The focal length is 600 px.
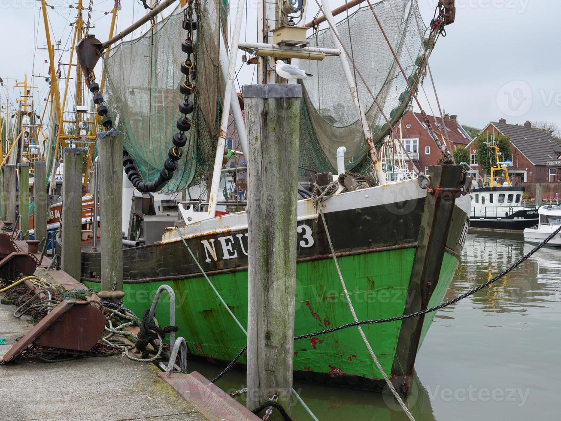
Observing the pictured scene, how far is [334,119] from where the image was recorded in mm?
10086

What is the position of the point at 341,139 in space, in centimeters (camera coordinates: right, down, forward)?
(99, -115, 974)

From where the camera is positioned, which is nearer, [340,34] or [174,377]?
[174,377]

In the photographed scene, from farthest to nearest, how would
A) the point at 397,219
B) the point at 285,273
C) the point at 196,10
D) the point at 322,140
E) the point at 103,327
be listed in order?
the point at 322,140 > the point at 196,10 > the point at 397,219 > the point at 103,327 > the point at 285,273

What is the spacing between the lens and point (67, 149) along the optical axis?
1034cm

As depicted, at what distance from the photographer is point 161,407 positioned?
4434 millimetres

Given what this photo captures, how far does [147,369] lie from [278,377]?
1.46 m

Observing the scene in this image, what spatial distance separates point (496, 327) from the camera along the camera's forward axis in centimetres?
1286

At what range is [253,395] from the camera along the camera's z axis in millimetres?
4680

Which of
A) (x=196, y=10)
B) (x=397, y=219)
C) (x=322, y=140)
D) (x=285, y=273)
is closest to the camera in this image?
(x=285, y=273)

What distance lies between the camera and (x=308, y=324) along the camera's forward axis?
297 inches

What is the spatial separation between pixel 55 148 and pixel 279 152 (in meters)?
18.8

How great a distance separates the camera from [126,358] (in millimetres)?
5770

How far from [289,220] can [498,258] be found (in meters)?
23.9

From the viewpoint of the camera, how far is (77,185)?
10320mm

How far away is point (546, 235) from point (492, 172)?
1786 centimetres

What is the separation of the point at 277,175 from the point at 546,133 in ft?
227

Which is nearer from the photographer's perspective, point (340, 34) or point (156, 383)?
point (156, 383)

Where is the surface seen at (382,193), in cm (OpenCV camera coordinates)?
(115, -19, 677)

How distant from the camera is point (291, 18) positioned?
315 inches

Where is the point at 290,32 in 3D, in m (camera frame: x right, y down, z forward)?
(0.13, -2.32, 7.79)

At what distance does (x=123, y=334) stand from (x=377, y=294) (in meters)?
2.93

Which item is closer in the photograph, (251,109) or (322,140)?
(251,109)
